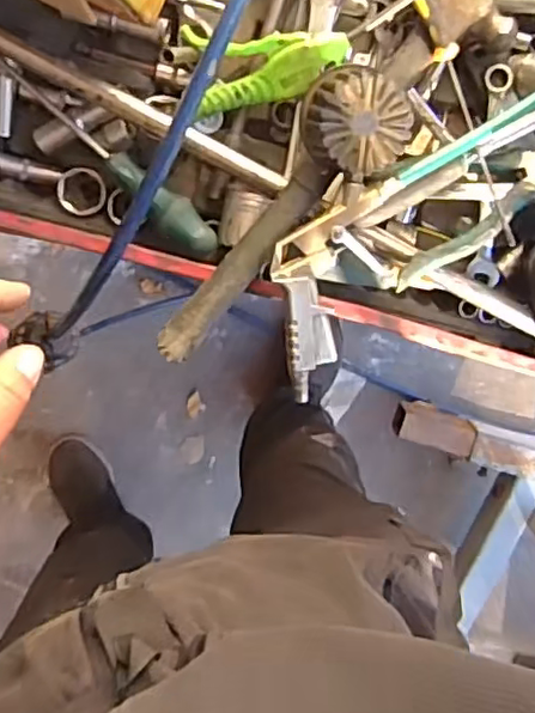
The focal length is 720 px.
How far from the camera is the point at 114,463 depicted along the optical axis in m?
1.430

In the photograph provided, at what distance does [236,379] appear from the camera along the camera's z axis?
1.380 metres

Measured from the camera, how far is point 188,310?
524 mm

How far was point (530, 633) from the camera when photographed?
1.465 m

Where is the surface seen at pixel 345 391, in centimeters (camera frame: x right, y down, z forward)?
(15.5, 6.3, 139.1)

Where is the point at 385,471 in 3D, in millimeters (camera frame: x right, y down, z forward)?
(237, 221, 1421)

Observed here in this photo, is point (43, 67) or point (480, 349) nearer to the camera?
point (43, 67)

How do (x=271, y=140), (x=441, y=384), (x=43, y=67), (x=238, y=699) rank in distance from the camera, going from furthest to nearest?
1. (x=441, y=384)
2. (x=271, y=140)
3. (x=43, y=67)
4. (x=238, y=699)

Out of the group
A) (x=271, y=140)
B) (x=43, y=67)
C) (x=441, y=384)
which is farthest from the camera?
(x=441, y=384)

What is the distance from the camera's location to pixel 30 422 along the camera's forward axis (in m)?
1.397

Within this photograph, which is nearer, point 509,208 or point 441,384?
point 509,208

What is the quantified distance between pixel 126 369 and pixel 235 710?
113.6 cm

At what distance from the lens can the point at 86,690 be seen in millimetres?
397

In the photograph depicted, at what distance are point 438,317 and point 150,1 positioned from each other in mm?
326

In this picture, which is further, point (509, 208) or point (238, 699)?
point (509, 208)

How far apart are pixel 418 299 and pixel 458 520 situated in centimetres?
91.6

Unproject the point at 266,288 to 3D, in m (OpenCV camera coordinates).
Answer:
(0.001, -0.053, 0.543)

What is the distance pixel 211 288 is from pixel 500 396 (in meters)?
1.015

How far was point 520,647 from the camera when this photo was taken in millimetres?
1471

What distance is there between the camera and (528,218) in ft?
1.885

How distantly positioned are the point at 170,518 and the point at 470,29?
1131mm

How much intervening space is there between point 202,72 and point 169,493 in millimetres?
1082

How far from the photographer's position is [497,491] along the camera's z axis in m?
1.316
